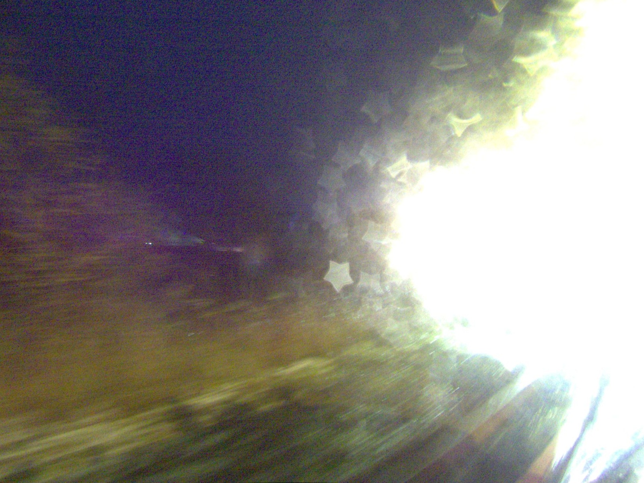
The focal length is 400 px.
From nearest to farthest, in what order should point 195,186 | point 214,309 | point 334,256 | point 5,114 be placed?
point 5,114 → point 334,256 → point 214,309 → point 195,186

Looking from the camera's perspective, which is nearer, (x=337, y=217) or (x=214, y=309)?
(x=337, y=217)

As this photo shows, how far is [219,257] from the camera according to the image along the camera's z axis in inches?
1197

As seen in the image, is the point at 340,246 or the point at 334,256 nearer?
the point at 334,256

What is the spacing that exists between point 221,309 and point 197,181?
78.4ft

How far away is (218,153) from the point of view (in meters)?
47.2

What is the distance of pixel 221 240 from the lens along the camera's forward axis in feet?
87.5

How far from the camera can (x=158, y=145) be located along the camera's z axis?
11157mm

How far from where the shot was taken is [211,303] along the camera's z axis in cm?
2959

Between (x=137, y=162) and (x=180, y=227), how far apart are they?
4565 centimetres

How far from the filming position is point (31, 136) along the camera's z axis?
5.09 metres

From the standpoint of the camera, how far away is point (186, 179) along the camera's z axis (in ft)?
171

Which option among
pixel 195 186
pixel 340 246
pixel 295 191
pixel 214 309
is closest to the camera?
pixel 340 246

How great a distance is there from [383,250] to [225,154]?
3059 centimetres

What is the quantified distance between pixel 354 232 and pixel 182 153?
31120 mm

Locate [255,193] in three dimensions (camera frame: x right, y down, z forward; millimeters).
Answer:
(-4806, -3373, 28697)

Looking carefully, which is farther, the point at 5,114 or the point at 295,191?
the point at 295,191

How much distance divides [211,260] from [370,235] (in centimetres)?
1330

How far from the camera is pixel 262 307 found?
26743 millimetres

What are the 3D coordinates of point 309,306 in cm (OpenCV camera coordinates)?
(-80, 401, 2546)

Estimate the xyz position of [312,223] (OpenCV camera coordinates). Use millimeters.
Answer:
(-997, -1748, 41365)

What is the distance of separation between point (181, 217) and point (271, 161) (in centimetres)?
2145

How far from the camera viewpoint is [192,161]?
48867mm
